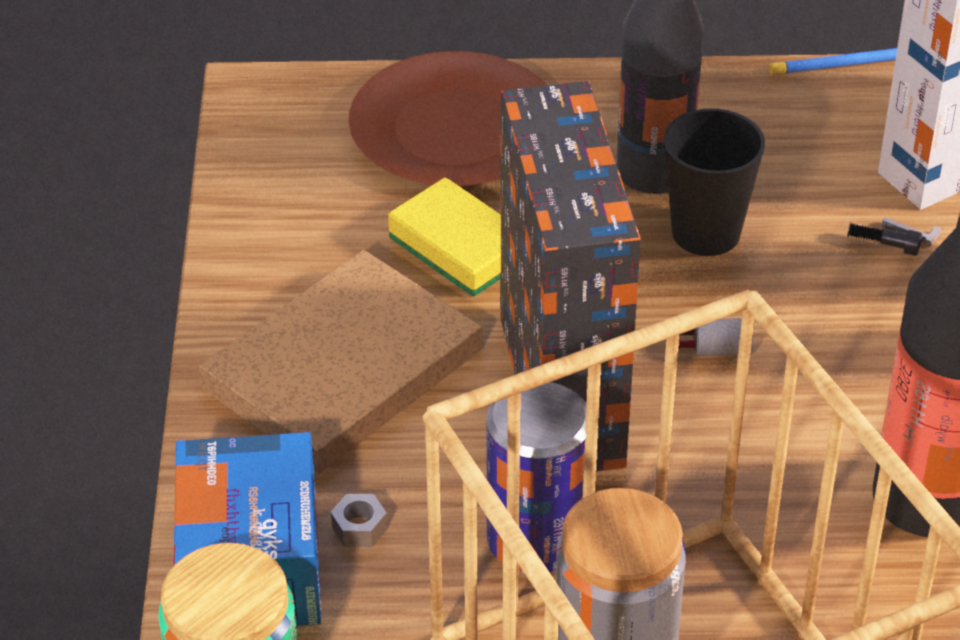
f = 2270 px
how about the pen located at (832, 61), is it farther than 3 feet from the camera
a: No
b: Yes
b

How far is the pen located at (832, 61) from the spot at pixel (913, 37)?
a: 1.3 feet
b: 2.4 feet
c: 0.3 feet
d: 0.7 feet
d

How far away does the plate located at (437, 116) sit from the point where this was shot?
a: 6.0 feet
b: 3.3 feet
a

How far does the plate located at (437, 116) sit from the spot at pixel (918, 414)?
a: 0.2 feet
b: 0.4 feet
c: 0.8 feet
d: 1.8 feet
d

